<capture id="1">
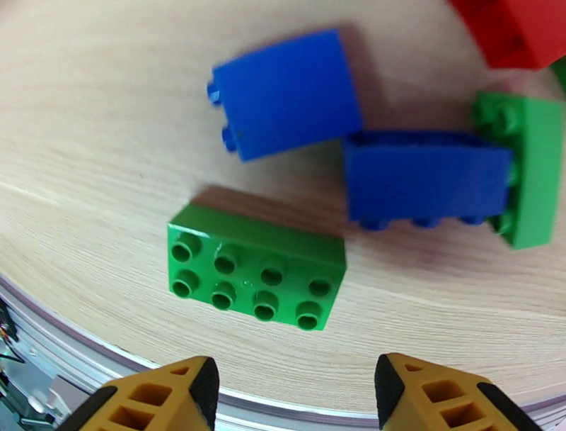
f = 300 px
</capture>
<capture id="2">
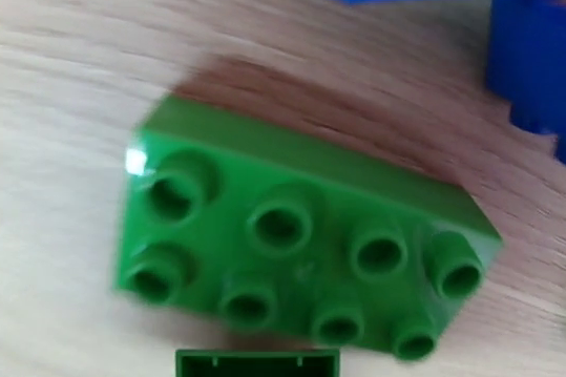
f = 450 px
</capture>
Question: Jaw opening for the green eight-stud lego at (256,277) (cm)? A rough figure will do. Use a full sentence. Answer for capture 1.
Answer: The width across the green eight-stud lego at (256,277) works out to 4 centimetres.

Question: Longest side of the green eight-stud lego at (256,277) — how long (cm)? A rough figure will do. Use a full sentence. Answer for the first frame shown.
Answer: Taking its longest dimension, the green eight-stud lego at (256,277) measures about 6 centimetres.

